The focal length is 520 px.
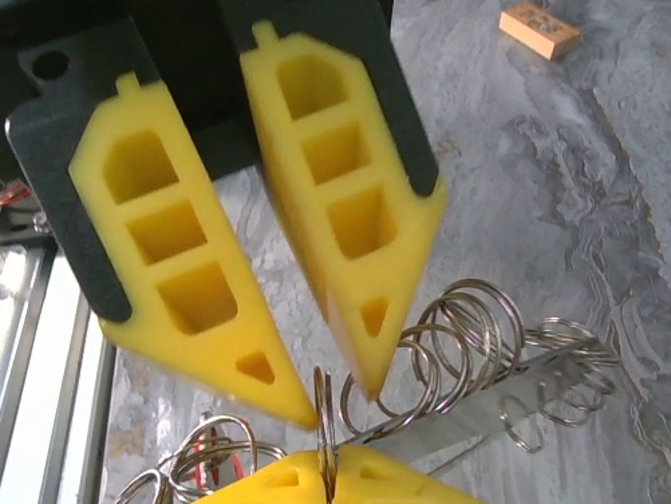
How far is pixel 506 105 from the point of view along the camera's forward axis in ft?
1.284

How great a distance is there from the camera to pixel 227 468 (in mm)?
230

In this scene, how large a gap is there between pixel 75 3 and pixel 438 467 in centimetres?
21.9

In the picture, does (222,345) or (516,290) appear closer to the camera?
(222,345)

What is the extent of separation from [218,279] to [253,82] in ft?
0.111

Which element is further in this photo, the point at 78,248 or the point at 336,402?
the point at 336,402

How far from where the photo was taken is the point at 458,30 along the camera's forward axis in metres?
0.458

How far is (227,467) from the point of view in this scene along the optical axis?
0.757 feet

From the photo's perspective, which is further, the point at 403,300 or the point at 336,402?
the point at 336,402

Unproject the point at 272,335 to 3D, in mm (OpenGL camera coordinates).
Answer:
(-10, -14, -85)

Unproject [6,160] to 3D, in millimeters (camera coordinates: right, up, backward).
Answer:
(-72, 20, -113)

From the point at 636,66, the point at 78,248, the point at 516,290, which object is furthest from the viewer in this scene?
the point at 636,66

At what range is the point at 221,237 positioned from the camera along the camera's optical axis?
3.37 inches

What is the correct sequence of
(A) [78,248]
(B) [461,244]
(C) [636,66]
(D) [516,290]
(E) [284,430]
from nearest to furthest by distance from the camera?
(A) [78,248], (E) [284,430], (D) [516,290], (B) [461,244], (C) [636,66]

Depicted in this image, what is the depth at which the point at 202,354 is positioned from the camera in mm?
83

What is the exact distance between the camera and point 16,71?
9.4cm

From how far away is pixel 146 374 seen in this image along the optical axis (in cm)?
26.7

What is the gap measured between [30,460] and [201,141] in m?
0.205

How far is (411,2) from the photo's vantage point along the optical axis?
19.31 inches

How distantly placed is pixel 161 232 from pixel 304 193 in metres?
0.025

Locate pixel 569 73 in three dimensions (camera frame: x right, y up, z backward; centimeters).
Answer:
(18.1, 13.8, -41.3)

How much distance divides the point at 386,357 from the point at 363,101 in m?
0.044

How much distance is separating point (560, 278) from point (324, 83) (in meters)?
0.241
